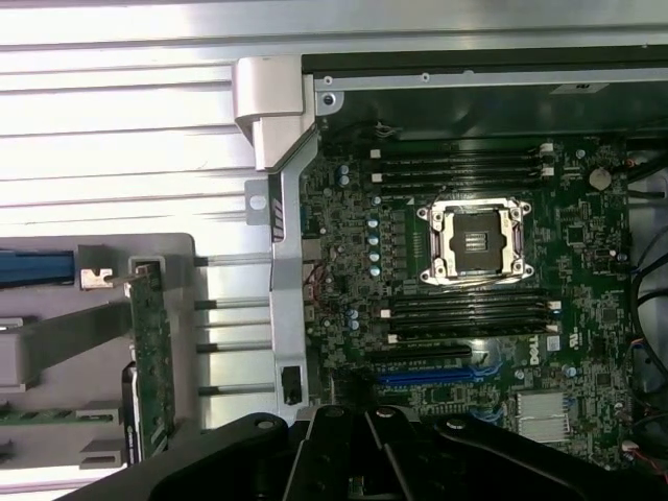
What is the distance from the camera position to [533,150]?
35.6 cm

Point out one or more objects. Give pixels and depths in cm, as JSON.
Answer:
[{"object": "green motherboard", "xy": [595, 241], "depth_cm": 36.5}]

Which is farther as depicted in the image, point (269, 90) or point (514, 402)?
point (514, 402)

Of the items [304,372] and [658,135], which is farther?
[658,135]

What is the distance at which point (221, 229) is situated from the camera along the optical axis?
0.375m

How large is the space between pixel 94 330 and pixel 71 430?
121 mm

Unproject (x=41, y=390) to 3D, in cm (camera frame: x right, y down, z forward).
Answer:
(-26.3, 12.2, 36.6)

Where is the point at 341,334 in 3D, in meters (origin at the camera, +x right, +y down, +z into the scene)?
(0.008, 0.069, 0.360)

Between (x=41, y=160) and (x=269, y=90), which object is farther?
(x=41, y=160)

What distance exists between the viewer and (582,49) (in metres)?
0.211

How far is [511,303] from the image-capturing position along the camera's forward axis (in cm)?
36.1

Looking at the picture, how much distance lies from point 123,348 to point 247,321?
11.4 cm

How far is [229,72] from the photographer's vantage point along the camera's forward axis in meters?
0.372

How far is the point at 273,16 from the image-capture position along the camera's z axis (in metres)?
0.371

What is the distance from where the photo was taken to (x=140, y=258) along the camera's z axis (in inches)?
12.95

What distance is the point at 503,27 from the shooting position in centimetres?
37.3

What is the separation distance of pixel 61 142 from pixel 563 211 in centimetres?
45.8

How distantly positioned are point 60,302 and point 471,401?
380mm
